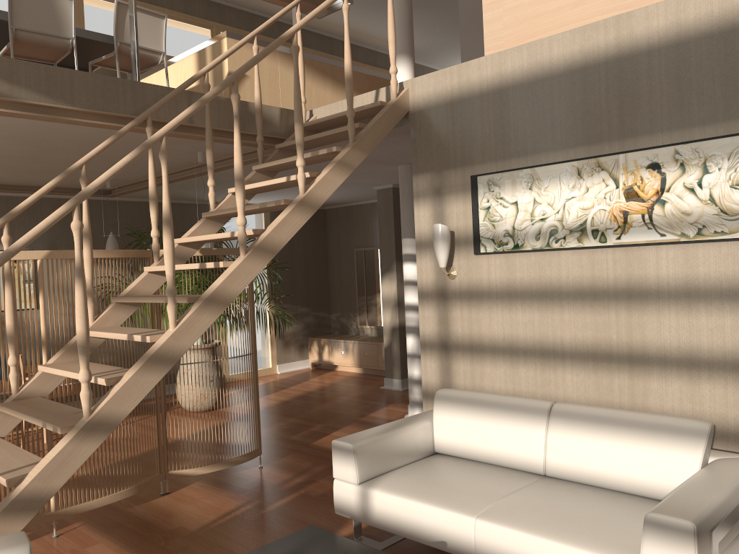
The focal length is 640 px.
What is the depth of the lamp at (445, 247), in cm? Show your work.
Endpoints: (441, 223), (449, 278)
Actual size ~ 35.0 cm
Apparent size = sqrt((449 - 441)**2 + (278 - 223)**2) = 56 px
Depth = focal length * actual size / apparent size = 640 * 35.0 / 56 = 400.0 cm
